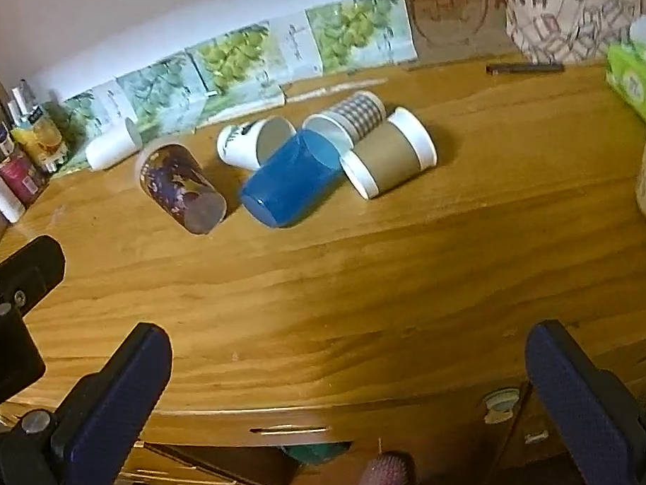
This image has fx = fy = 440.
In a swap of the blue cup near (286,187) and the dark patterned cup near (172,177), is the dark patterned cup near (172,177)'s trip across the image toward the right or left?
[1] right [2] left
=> [1]
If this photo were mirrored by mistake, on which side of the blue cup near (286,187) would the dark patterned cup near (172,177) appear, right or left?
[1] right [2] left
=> [1]
